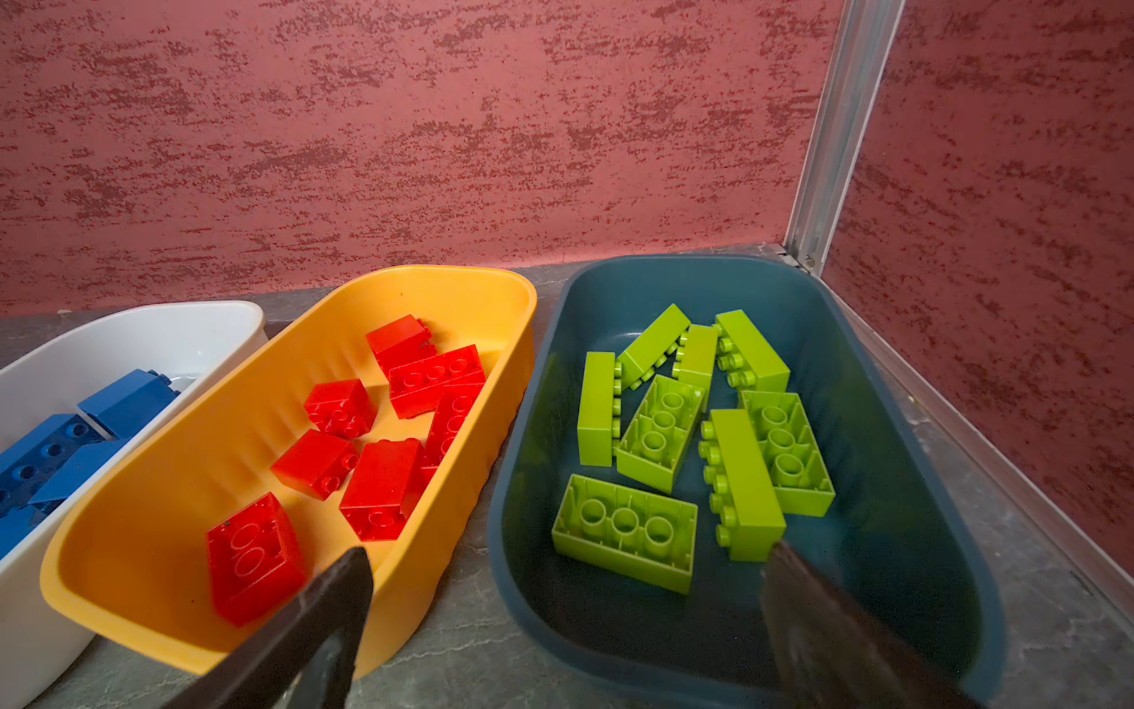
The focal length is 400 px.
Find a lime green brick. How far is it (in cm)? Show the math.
Pixel: (628, 530)
Opposite edges: (559, 512), (693, 550)
Span in the image = √((693 - 559)² + (550 - 512)²) = 139 px
True span ≈ 6.5 cm
Depth = focal length · true span / span in the image = 400 · 6.5 / 139 = 18.7 cm
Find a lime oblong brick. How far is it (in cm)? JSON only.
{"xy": [753, 367], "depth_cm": 24.5}
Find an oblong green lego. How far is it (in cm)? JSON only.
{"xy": [647, 353], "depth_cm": 26.9}
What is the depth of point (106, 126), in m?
0.385
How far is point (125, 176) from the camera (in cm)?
41.3
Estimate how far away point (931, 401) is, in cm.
32.2
